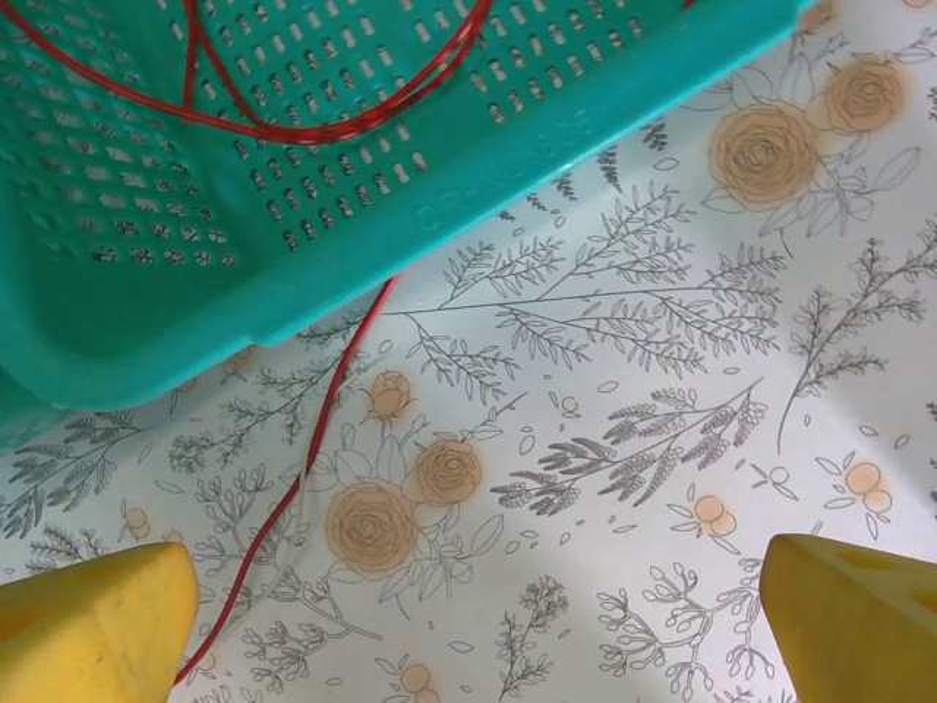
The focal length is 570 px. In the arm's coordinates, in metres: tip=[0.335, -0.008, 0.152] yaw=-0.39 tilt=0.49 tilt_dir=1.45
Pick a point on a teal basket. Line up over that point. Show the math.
Teal basket: pixel (167, 245)
Going straight down, the gripper lands at: (525, 450)
Gap right in the image ~ -0.119 m
Gap up in the image ~ 0.077 m
Image right, in the arm's axes = (cos(yaw), sin(yaw)) = (cos(-0.39), sin(-0.39)) = (0.925, -0.380)
Image up, in the arm's axes = (-sin(yaw), cos(yaw)) = (0.380, 0.925)
Move = gap right * image right + gap up * image up = -0.119 * (0.925, -0.380) + 0.077 * (0.380, 0.925) = (-0.081, 0.116) m
Target = tip + move = (0.335, -0.008) + (-0.081, 0.116) = (0.254, 0.108) m
Distance to move = sqrt((-0.081)**2 + 0.116**2) = 0.141 m
Lined up to begin with (within 0.02 m)? 0.141 >= 0.02, so no
